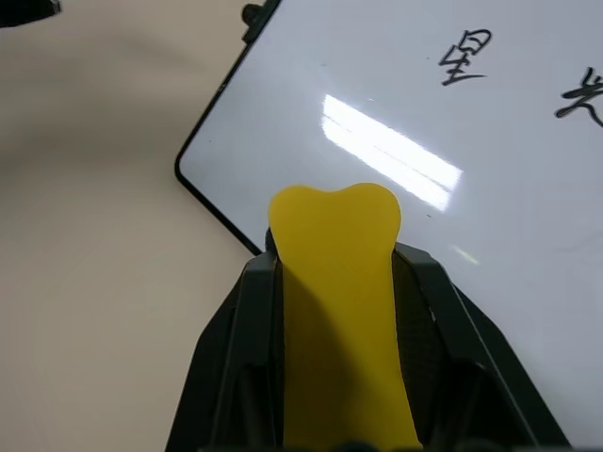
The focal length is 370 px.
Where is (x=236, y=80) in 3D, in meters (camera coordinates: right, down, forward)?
(-0.037, -0.090, 0.228)

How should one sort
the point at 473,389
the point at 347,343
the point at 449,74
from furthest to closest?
the point at 449,74 > the point at 347,343 > the point at 473,389

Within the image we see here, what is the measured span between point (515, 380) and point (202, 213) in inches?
7.98

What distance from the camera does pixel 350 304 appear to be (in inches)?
3.40

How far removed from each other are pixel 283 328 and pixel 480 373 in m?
0.040

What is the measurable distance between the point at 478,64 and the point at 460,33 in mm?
19

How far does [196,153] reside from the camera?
0.767 feet

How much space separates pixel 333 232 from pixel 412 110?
113mm

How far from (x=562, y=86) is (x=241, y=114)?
0.525 feet

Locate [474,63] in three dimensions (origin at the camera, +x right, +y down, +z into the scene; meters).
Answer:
(0.081, -0.074, 0.168)

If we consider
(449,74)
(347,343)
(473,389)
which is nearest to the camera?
(473,389)

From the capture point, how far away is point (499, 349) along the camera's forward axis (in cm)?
6.3

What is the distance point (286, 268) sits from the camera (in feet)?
0.292

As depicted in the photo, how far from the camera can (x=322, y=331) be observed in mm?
85

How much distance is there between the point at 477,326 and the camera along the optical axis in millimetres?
67

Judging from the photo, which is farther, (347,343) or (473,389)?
(347,343)

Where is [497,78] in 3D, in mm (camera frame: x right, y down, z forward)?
(89, -65, 163)

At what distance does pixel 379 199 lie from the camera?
9.3cm

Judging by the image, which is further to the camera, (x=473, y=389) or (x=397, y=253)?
(x=397, y=253)

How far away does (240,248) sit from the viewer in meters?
0.220

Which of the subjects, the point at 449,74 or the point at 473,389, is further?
the point at 449,74

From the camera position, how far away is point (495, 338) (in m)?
0.065
